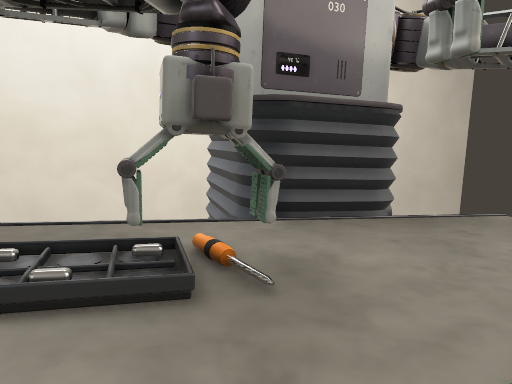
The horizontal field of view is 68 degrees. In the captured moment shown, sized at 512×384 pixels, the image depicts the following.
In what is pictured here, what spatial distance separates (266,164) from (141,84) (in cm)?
193.1

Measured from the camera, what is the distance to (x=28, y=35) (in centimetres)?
190.6

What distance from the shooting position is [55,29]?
6.356ft

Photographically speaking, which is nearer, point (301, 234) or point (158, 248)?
point (158, 248)

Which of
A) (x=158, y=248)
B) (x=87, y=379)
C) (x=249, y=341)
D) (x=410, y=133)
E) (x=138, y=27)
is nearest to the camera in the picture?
(x=87, y=379)

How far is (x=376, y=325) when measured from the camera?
24.5 centimetres

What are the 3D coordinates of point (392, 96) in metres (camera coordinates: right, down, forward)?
(0.923, -0.646, 2.567)

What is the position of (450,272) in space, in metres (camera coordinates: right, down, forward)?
(0.185, 0.077, 0.361)

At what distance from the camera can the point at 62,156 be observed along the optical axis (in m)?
2.020

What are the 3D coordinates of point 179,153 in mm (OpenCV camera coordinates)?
(-443, -223, 2198)

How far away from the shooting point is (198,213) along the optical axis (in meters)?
2.275

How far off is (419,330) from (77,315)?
0.218 m

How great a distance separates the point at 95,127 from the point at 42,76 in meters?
0.350

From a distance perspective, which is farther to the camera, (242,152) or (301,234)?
(301,234)

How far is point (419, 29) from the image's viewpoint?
78.9 cm

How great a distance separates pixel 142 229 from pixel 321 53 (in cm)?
47.2

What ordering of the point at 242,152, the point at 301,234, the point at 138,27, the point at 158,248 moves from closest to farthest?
the point at 158,248, the point at 242,152, the point at 301,234, the point at 138,27

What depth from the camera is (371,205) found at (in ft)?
2.173

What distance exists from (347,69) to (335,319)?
0.598 meters

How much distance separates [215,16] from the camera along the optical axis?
31.8cm

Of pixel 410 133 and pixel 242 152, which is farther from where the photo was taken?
pixel 410 133

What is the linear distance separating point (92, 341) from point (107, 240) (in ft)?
0.512

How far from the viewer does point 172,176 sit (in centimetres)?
220.3
